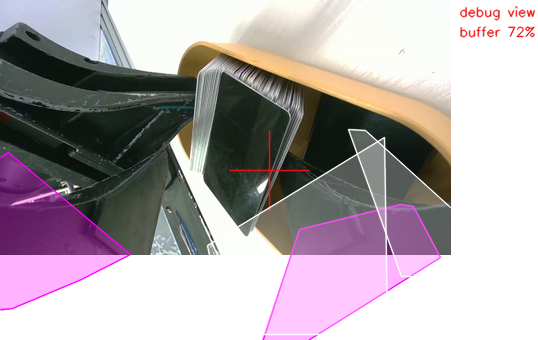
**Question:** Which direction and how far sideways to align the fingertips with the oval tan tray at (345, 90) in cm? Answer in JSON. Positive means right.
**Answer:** {"right_cm": 5}

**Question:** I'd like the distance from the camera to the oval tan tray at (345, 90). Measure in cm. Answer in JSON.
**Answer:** {"estimate_cm": 10}

